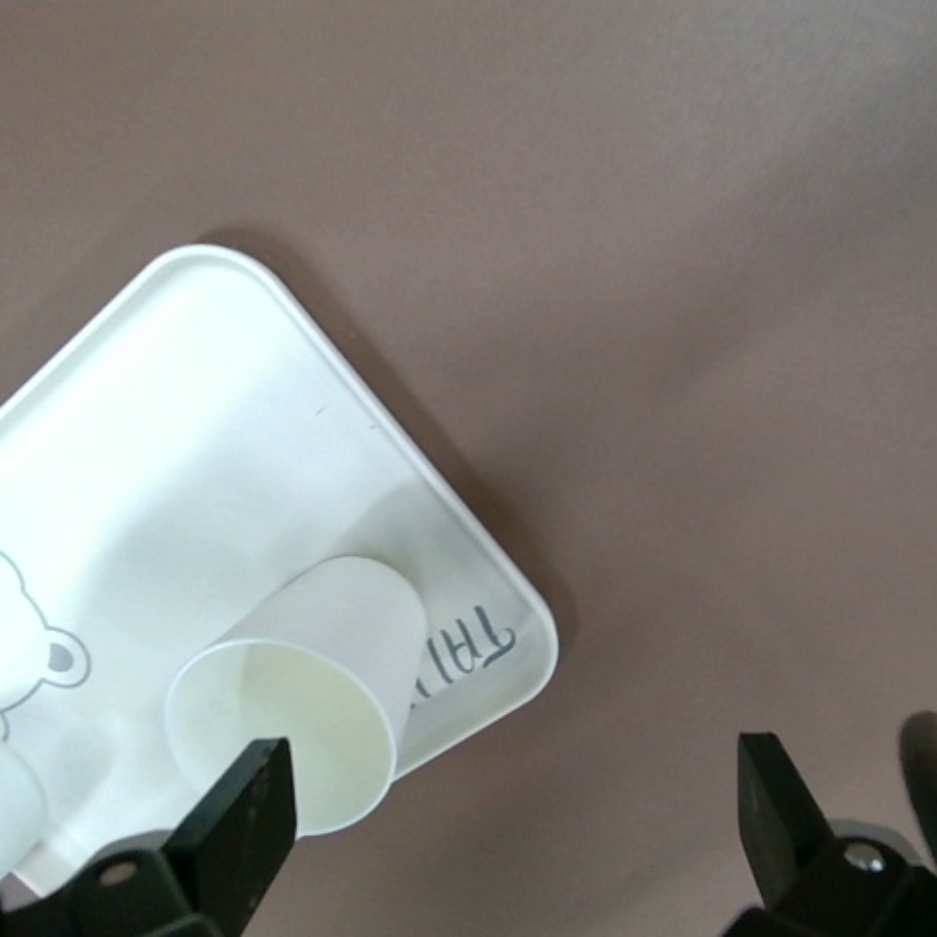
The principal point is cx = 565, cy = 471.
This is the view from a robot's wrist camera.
Query: how far away is the cup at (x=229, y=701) from the gripper's fingertips in x, y and z? use mm and camera axes x right, y down, z forward, measuring from the fingertips.
Result: (-108, 22, 102)
